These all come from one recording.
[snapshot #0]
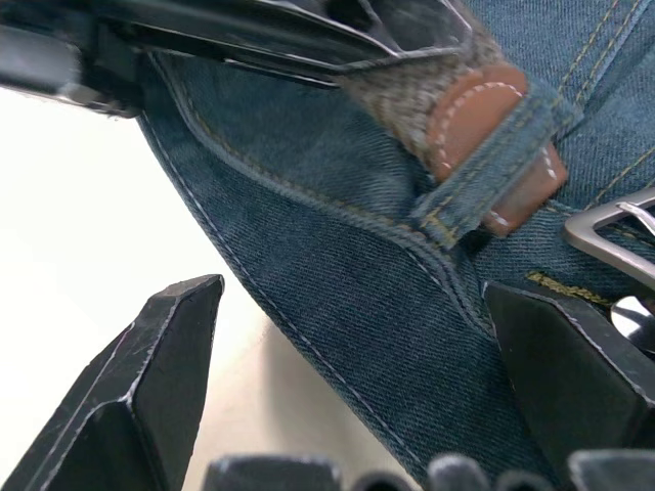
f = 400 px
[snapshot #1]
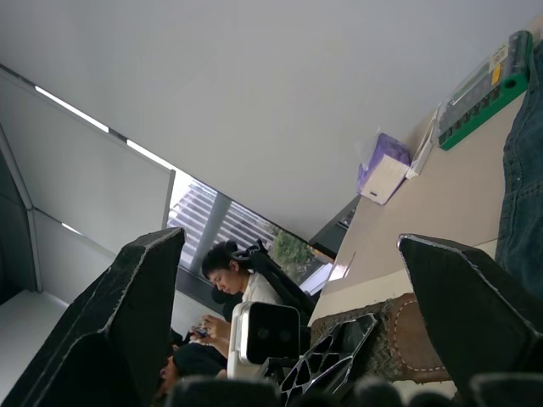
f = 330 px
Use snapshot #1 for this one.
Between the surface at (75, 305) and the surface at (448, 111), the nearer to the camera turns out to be the surface at (75, 305).
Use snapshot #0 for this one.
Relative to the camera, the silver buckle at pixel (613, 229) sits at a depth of 0.093 metres.
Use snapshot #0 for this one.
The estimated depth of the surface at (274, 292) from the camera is 0.110 metres.
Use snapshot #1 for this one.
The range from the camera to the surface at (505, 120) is 0.394 metres.
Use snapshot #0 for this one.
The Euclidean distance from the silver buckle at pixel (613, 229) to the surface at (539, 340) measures 0.037 metres.
